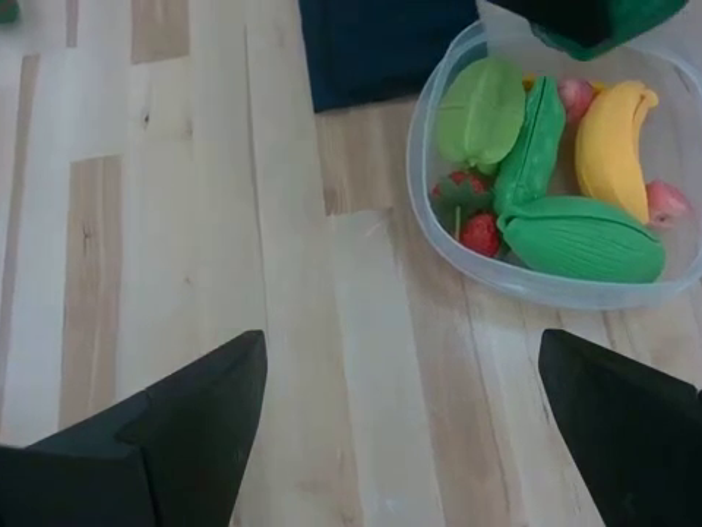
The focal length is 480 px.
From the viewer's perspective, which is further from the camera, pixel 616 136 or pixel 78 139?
pixel 78 139

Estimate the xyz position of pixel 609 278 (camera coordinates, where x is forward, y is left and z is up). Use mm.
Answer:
(242, -134, -8)

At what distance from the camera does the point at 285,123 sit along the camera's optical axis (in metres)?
0.336

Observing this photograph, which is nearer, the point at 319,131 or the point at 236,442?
the point at 236,442

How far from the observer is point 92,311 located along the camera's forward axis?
31.0 cm

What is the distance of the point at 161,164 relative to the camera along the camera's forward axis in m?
0.335

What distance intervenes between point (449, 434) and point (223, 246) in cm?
18.3

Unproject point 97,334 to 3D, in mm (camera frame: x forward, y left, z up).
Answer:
(305, 162, -45)

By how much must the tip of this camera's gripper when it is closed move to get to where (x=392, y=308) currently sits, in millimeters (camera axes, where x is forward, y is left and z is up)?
(184, -13, -8)

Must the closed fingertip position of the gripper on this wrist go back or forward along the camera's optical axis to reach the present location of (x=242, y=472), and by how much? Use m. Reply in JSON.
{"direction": "back", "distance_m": 0.020}

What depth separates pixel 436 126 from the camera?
288 millimetres

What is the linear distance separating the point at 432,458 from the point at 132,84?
334 mm

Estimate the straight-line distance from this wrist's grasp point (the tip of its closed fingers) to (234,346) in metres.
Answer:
0.038

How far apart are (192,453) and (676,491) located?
7.0 centimetres

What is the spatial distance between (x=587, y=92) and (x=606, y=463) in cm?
26.8

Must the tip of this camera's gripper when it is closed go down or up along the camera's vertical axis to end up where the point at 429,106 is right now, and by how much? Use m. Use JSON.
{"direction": "up", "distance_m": 0.112}

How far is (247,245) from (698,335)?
280 millimetres

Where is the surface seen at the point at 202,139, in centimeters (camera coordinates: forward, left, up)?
(33.8, 10.5, 8.7)

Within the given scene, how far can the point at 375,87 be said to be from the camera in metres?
0.328

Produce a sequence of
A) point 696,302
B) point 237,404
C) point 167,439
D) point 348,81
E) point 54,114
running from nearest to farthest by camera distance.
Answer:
1. point 167,439
2. point 237,404
3. point 696,302
4. point 348,81
5. point 54,114

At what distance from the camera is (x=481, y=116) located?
27.2 cm

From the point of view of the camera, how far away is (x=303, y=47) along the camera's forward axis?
352mm

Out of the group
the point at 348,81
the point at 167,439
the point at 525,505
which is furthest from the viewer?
the point at 348,81

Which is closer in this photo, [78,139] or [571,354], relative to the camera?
[571,354]

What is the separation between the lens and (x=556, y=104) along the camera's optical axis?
28.0 centimetres

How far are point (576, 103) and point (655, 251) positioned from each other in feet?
0.335

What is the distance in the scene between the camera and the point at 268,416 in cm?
28.2
